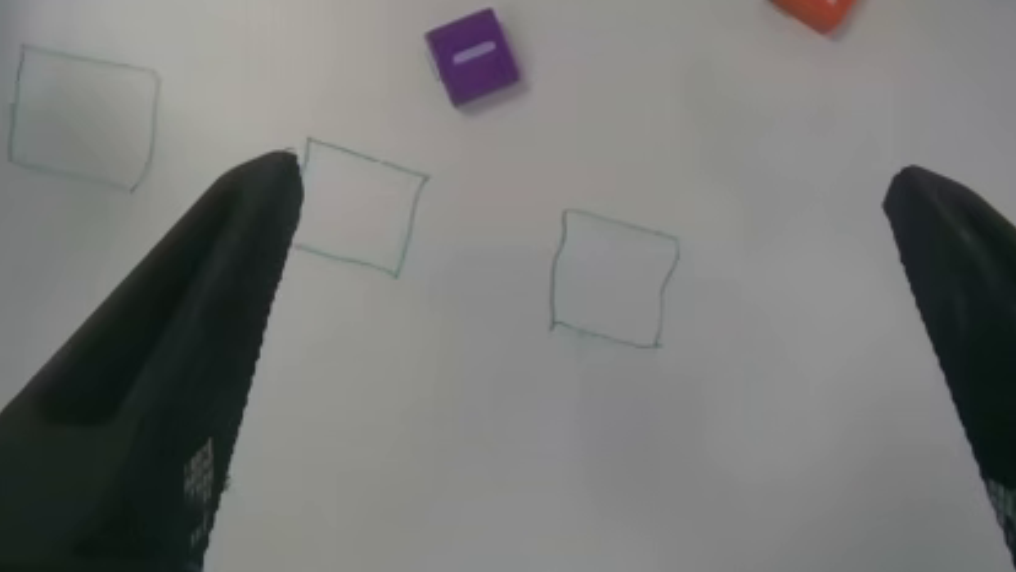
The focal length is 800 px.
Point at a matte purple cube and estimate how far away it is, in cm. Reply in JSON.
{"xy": [474, 62], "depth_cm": 31.8}
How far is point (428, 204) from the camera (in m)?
0.33
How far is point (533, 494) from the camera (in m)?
0.33
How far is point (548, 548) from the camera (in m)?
0.33
